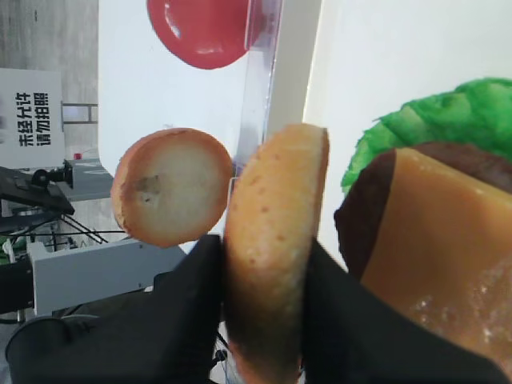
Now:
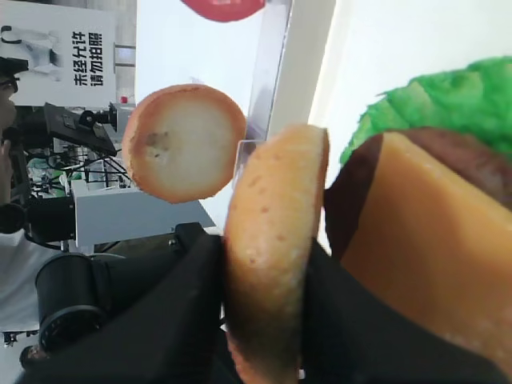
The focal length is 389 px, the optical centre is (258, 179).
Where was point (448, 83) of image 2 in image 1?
[439, 104]
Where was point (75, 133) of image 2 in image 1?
[28, 193]
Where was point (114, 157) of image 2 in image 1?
[72, 215]
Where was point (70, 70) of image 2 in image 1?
[14, 131]
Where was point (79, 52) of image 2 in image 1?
[24, 112]
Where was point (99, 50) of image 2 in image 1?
[46, 109]
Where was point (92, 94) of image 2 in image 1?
[39, 154]
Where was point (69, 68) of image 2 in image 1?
[13, 129]
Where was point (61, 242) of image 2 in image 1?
[17, 313]
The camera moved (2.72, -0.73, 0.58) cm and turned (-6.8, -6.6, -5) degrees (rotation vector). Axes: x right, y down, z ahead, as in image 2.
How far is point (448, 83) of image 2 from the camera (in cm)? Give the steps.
Same point in image 1: (439, 104)
Lens distortion: small
Corrected for the turn = (439, 104) rotated by (6.8, 6.6, 5) degrees = (512, 68)
Disparity in x = 512 - 448 = 64 px
Pixels from centre = 512 - 258 = 254 px
Depth = (focal length * move right - pixels from centre * move ahead) / disparity = (389 * 2.72 - 254 * 0.58) / 64 = (1058.08 - 147.32) / 64 = 910.76 / 64 = 14.2 cm
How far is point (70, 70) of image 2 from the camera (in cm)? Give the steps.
Same point in image 1: (14, 131)
Lens distortion: small
Corrected for the turn = (14, 131) rotated by (6.8, 6.6, 5) degrees = (74, 69)
Disparity in x = 74 - 70 = 4 px, too small to triangulate
Depth by eye ≈ 246.5 cm
